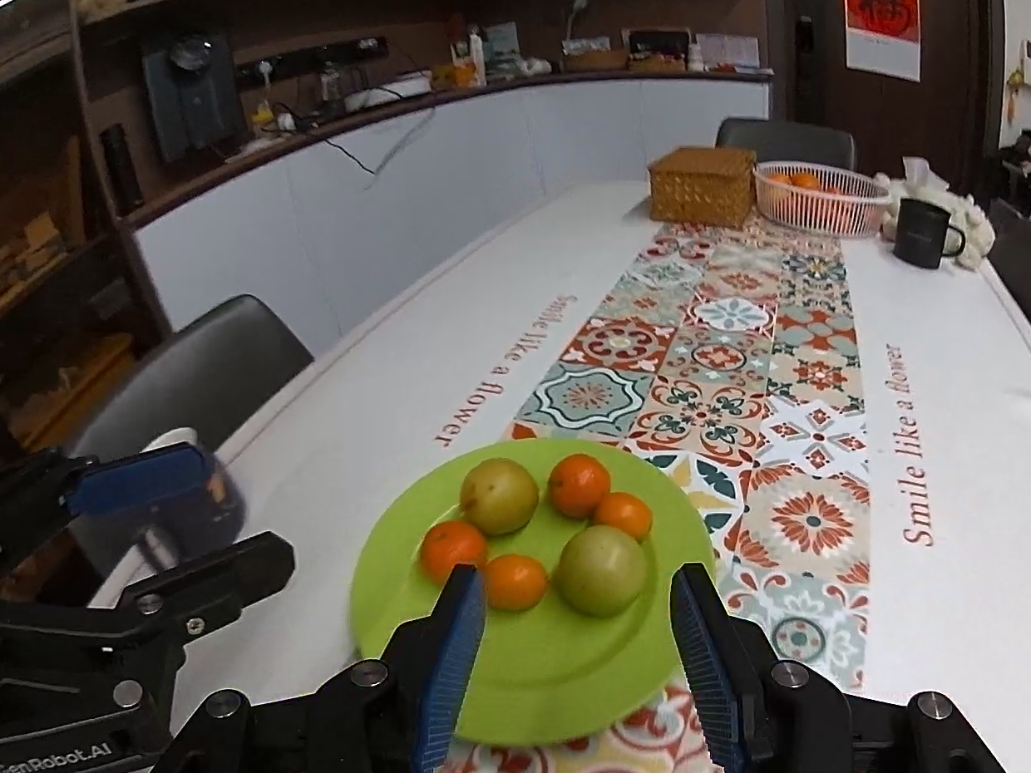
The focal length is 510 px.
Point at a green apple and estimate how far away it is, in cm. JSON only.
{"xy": [600, 573], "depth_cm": 26.4}
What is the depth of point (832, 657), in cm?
24.7
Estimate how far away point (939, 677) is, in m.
0.220
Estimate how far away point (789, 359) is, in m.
0.466
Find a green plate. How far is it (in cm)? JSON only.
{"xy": [554, 672], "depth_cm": 25.7}
